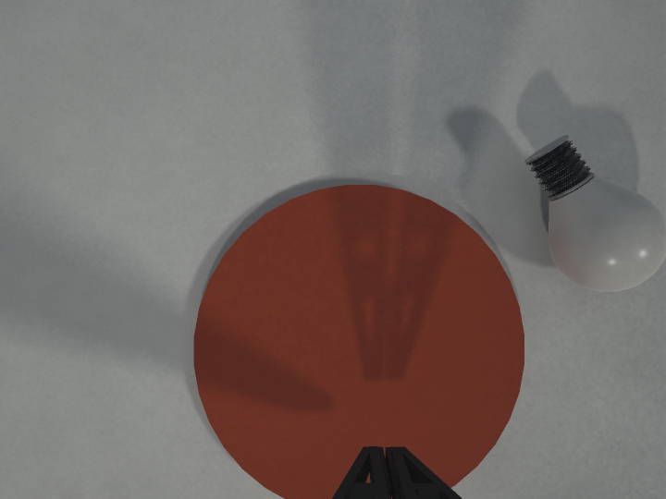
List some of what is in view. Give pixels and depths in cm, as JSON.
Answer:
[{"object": "coaster", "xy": [357, 340], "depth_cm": 15.1}, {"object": "bulb", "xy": [597, 223], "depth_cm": 13.1}]

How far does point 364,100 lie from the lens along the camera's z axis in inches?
6.13

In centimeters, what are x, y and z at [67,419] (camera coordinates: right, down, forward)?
(-8.3, 5.3, 15.3)

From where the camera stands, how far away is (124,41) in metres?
0.153

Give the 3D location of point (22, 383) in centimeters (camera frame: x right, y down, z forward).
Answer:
(-9.6, 4.2, 15.2)

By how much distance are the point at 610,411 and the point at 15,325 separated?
7.49 inches

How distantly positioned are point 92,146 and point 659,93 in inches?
7.16

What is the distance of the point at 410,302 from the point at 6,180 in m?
0.131

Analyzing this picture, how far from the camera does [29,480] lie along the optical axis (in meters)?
0.152

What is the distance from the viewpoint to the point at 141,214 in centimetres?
15.3

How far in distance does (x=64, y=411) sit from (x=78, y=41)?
0.380 ft

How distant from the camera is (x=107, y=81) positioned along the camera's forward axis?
0.153 m

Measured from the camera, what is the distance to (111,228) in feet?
0.502

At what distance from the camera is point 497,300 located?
0.153m

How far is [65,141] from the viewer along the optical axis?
6.01 inches
